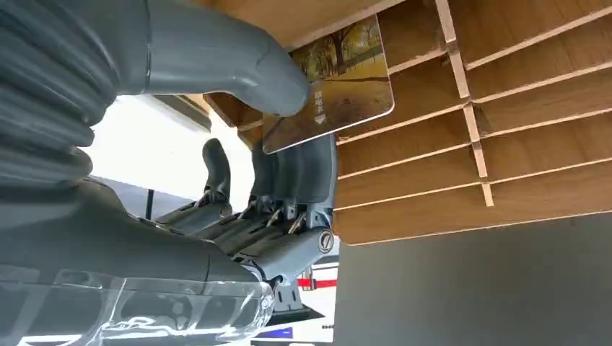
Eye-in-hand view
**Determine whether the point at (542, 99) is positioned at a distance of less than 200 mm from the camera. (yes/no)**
yes

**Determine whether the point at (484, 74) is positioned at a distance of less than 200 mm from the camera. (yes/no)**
yes

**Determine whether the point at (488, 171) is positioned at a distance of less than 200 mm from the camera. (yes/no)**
yes

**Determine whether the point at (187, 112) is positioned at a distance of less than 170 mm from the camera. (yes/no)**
no

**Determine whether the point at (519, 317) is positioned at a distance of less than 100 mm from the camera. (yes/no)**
no

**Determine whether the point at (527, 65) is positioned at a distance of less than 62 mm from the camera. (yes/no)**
no

